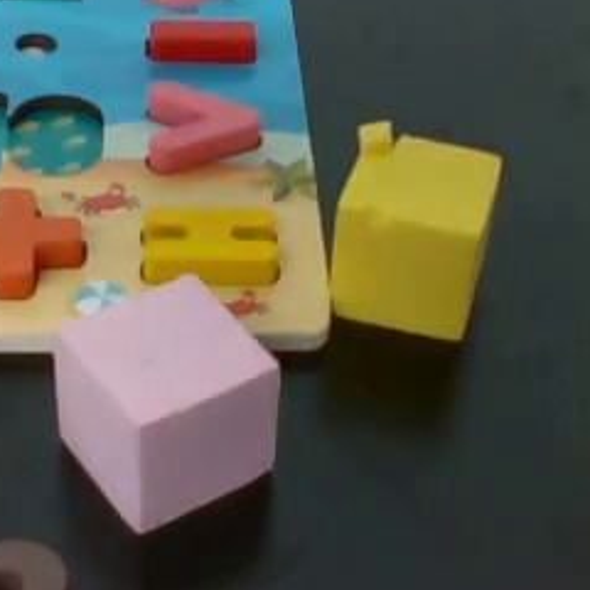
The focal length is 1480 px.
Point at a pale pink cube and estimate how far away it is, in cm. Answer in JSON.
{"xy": [170, 389], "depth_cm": 26.8}
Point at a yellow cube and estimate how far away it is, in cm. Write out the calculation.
Pixel: (416, 205)
Endpoints: (388, 328), (431, 141)
Apparent size = sqrt((431 - 388)**2 + (328 - 141)**2) = 192 px
Real size ~ 4.3 cm
Depth = focal length * real size / apparent size = 1480 * 4.3 / 192 = 33.1 cm
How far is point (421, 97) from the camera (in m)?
0.41
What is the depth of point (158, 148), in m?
0.36
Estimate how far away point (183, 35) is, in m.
0.41
